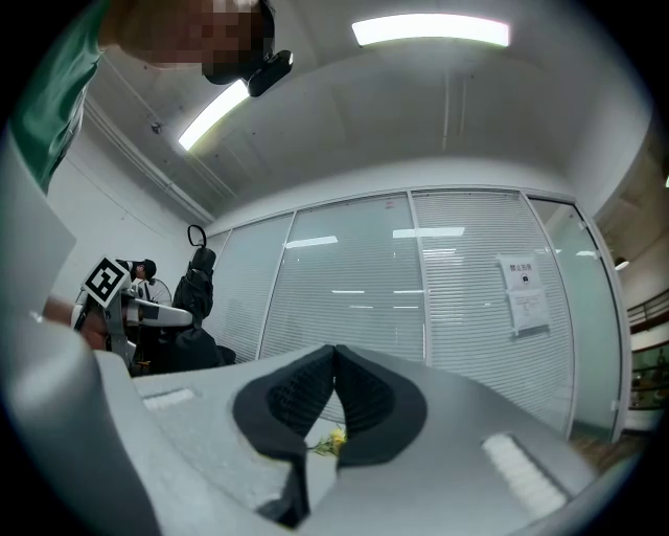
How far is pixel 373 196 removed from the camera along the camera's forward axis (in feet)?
4.340

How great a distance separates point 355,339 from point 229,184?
3567 mm

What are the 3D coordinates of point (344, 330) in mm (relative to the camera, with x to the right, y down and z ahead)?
(57, 378, 908)

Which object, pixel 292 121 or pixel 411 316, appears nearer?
pixel 411 316

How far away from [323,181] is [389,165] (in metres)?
0.758

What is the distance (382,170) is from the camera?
4.856 ft

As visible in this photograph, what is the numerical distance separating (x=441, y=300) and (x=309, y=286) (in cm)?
85.9

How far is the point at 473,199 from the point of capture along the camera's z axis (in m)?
0.994

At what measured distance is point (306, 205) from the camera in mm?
1556

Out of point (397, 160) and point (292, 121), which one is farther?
point (292, 121)

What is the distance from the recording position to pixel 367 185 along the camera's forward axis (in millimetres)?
1422

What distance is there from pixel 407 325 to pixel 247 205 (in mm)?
2506

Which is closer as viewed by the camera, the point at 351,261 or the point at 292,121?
the point at 351,261

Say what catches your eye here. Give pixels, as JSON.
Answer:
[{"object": "umbrella", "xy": [200, 282]}]

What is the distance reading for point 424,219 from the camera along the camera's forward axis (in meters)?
1.064

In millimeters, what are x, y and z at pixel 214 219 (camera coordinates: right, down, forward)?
(-2205, -878, 2426)

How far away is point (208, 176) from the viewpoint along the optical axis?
222.5cm

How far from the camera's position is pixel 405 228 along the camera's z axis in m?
1.080
